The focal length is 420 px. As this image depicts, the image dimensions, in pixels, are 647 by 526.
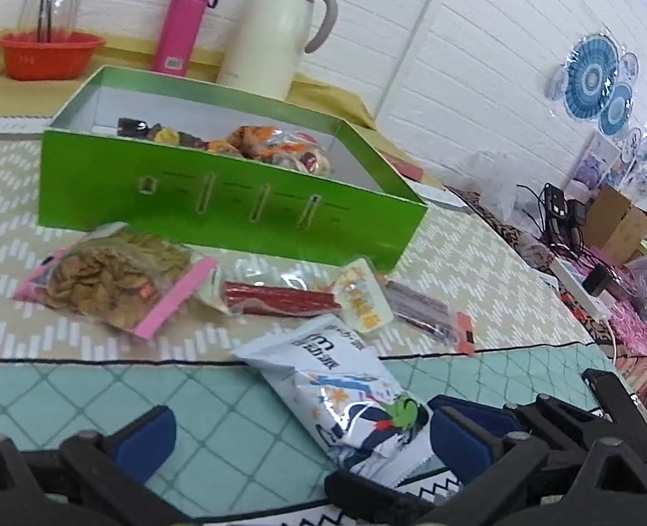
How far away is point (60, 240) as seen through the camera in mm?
232

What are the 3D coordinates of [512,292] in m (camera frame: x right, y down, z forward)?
(0.215, 0.029, 0.445)

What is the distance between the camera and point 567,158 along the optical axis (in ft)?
4.093

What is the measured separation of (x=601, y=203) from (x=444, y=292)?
1.386 metres

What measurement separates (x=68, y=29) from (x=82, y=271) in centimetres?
54.9

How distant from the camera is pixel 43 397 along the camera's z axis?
148 mm

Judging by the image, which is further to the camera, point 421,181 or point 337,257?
point 421,181

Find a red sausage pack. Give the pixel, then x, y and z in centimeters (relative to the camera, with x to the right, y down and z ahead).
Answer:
[275, 295], at (-2.9, 2.0, 25.6)

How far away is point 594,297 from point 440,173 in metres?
0.516

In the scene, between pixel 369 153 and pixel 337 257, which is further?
pixel 369 153

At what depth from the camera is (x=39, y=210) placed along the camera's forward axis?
0.748ft

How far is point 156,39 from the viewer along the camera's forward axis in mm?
648

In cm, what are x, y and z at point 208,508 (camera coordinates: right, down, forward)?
(-4.6, 9.6, 14.2)

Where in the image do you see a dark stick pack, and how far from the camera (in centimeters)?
(428,315), 31.1 centimeters

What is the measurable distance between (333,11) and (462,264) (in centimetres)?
46.3

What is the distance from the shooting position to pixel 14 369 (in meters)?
0.151

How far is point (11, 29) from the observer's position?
50.2 centimetres

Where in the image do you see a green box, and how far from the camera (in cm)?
(218, 199), 26.6 cm

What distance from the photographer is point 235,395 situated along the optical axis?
19.5 centimetres

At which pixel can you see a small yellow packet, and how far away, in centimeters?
(362, 298), 27.9 centimeters

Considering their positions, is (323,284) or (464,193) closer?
(323,284)

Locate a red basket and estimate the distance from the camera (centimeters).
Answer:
(51, 54), 44.8 centimeters
